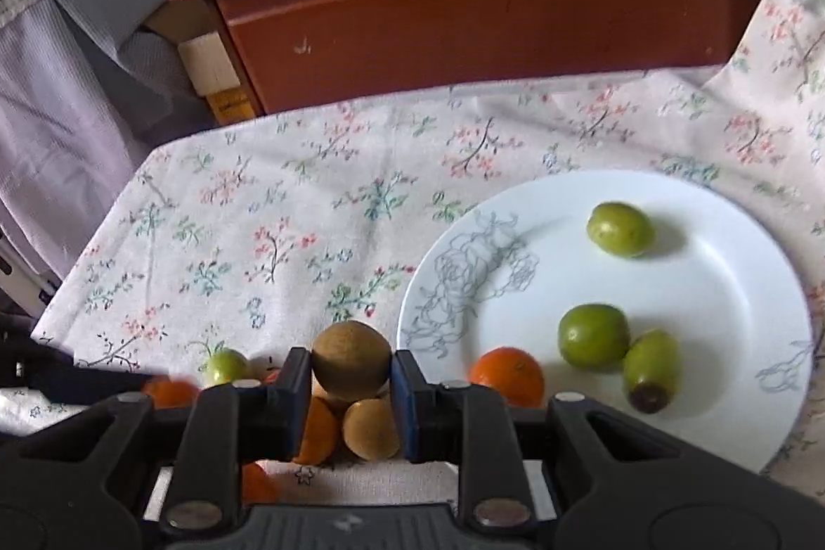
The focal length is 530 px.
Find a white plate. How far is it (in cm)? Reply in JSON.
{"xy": [500, 277], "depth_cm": 26.8}
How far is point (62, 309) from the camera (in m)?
0.37
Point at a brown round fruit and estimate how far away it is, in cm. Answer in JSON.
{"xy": [352, 354], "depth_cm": 14.1}
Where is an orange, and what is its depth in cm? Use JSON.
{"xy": [320, 430], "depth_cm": 21.8}
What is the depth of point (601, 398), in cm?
20.1
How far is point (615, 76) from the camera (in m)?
0.35
